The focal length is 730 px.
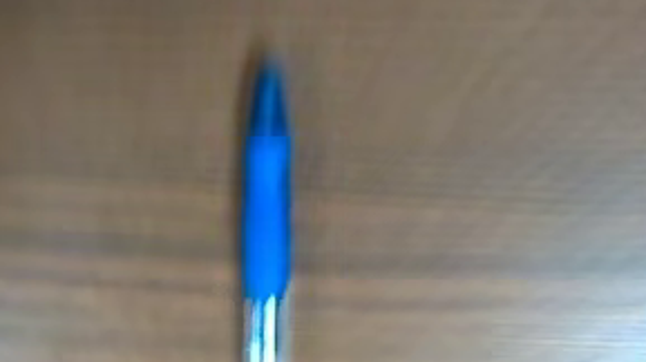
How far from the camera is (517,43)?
170 millimetres

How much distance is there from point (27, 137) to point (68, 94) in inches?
0.62

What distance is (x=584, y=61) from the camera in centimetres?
16.9

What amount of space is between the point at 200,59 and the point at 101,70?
2.5 cm

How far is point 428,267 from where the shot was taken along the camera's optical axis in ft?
0.60

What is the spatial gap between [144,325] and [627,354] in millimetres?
127

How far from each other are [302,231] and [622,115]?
0.08 meters

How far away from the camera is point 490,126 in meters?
0.17

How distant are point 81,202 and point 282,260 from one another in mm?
55

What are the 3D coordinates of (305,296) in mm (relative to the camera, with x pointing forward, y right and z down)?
(187, -5, 30)

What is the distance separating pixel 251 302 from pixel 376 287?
0.03m

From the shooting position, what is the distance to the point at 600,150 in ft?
0.56

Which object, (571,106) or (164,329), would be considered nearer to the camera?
(571,106)

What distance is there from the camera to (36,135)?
18.6 centimetres

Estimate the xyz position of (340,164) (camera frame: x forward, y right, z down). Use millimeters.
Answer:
(179, 5, -4)

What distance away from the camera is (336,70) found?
17.5 cm

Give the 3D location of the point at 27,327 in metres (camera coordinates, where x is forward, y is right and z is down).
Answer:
(0.197, -0.080, 0.040)

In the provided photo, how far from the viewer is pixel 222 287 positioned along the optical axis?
7.44 inches

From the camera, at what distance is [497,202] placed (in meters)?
0.18
